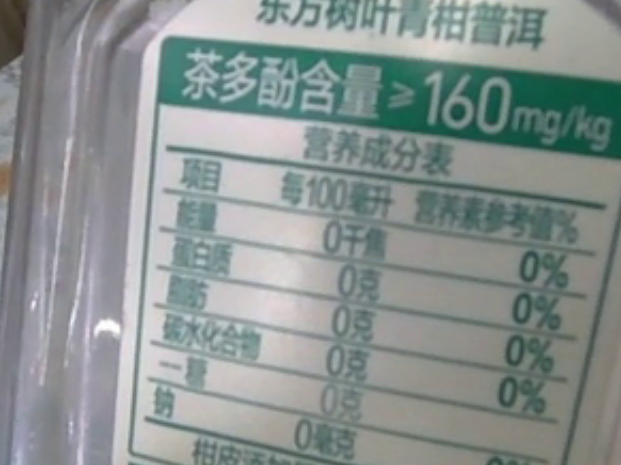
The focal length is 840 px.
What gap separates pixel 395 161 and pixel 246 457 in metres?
0.022

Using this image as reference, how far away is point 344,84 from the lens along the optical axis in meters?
0.053

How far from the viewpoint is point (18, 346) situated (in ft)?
0.203

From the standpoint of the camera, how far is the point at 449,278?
0.052m

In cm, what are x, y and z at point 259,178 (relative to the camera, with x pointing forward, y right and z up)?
(5.4, -0.3, 0.3)

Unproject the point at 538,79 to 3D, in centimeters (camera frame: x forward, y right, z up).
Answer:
(5.1, 1.4, 0.9)

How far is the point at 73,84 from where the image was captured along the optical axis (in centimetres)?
6.0

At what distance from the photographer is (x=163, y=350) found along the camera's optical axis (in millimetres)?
56

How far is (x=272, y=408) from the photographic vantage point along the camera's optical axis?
2.13 inches

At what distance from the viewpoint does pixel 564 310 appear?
5.1 cm

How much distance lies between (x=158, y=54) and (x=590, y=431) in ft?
0.122

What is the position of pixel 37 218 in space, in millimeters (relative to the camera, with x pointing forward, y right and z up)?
(61, -21, 1)

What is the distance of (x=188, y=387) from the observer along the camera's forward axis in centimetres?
5.5

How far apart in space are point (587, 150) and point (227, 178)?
0.022 meters

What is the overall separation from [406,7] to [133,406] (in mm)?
32

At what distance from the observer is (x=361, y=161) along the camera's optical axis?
53mm

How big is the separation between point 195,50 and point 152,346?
0.066 ft
